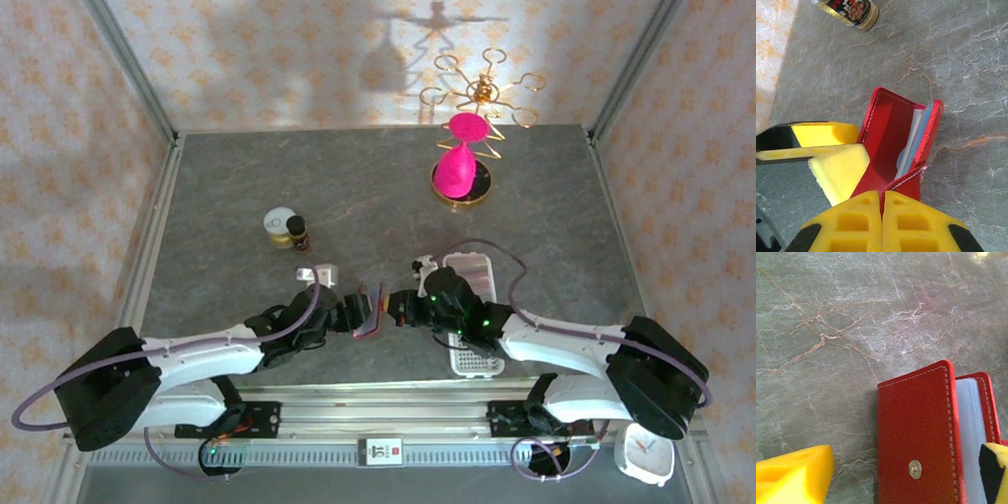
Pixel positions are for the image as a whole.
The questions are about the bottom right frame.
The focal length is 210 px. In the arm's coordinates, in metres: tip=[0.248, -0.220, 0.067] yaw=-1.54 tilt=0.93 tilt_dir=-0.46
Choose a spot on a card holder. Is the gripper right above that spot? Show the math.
Card holder: at (915, 430)
Going straight down, the gripper lands at: (860, 453)
Gap right in the picture ≈ 0.013 m
Gap up in the picture ≈ 0.012 m
Picture right, in the arm's axes = (cos(yaw), sin(yaw)) = (cos(-1.54), sin(-1.54)) = (0.031, -1.000)
Picture up, in the arm's axes = (-sin(yaw), cos(yaw)) = (1.000, 0.031)
Move = gap right * picture right + gap up * picture up = 0.013 * (0.031, -1.000) + 0.012 * (1.000, 0.031) = (0.012, -0.013) m
Goal = tip + move = (0.248, -0.220) + (0.012, -0.013) = (0.260, -0.233) m
Distance to move = sqrt(0.012^2 + (-0.013)^2) = 0.018 m
Lined up (within 0.02 m)? 0.018 < 0.02, so yes
